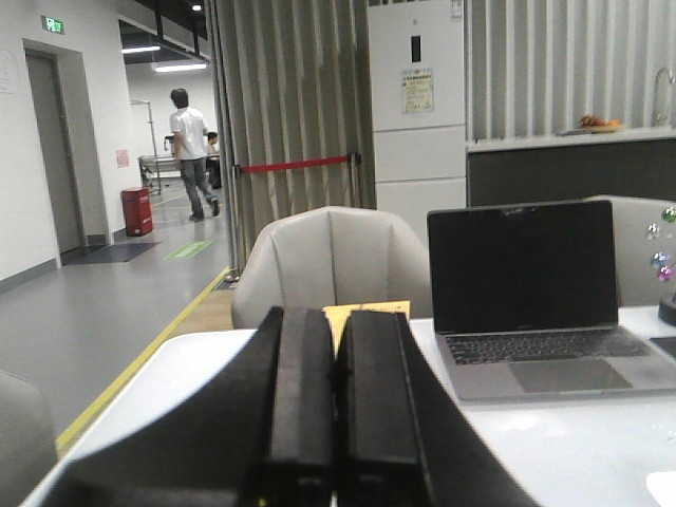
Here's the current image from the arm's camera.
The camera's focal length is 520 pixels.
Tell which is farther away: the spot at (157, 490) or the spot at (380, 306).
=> The spot at (380, 306).
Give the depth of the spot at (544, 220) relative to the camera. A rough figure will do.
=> 85 cm.
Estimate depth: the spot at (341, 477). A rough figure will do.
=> 7 cm.
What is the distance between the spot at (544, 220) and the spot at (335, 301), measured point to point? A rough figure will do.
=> 56 cm.
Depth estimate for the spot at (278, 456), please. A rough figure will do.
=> 7 cm.
